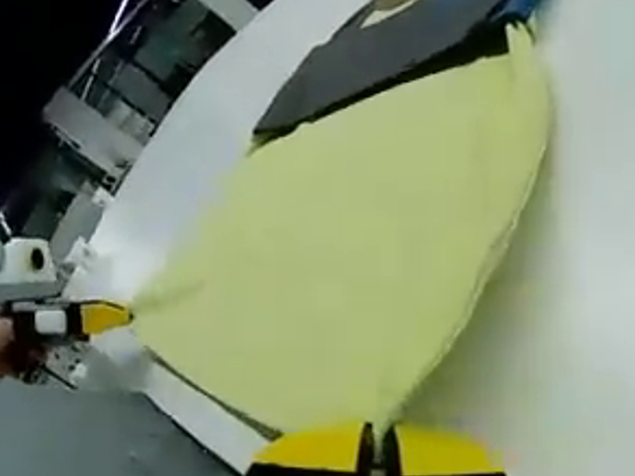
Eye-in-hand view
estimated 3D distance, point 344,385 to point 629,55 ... 19.8 cm
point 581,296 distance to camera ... 13.1 cm
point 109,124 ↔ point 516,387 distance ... 622.4 cm
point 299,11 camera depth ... 83.1 cm
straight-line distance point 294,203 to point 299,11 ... 67.5 cm
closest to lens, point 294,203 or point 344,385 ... point 344,385
